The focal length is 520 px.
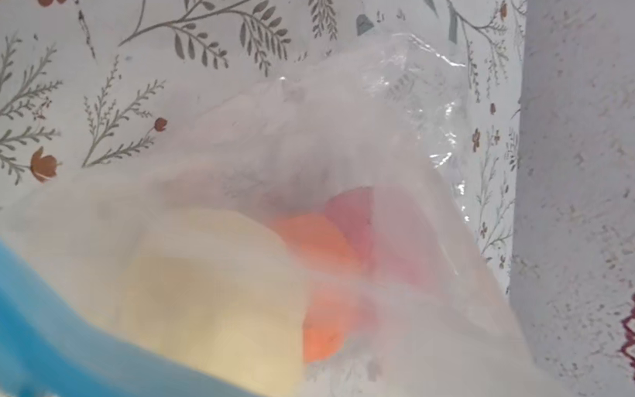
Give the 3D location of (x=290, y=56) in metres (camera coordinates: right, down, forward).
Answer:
(-0.017, -0.069, 0.288)

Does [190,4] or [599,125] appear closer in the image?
[190,4]

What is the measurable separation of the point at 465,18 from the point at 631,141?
230mm

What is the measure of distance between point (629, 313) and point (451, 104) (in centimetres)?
30.1

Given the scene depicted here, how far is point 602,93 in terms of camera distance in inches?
24.29

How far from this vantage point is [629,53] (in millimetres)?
606

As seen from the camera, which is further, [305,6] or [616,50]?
[616,50]

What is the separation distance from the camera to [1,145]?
153mm

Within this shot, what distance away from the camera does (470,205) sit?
511 mm

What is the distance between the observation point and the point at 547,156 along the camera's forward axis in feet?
2.107

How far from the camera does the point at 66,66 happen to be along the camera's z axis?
174 mm

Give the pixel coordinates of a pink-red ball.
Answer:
[350, 212]

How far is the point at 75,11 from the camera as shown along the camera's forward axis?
0.177 meters

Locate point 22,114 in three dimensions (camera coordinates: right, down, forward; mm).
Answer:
(-98, -29, 159)

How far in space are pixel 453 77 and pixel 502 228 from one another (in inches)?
7.11

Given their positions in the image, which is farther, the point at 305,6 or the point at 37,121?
the point at 305,6

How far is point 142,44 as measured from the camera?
0.204m

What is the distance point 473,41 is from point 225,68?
0.944ft
